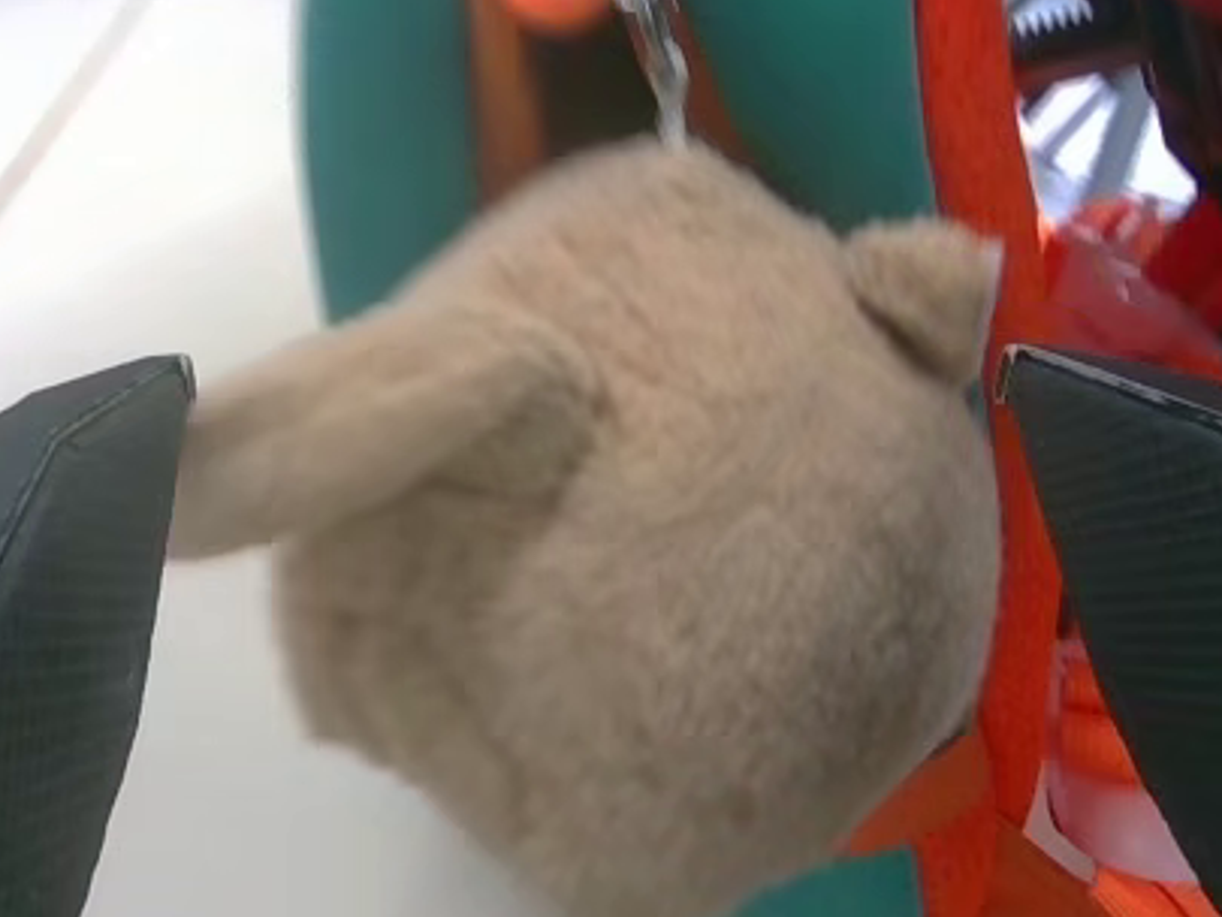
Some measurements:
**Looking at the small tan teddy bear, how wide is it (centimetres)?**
Roughly 7.1 cm.

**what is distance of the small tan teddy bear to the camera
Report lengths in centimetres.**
I'd estimate 10.0 cm.

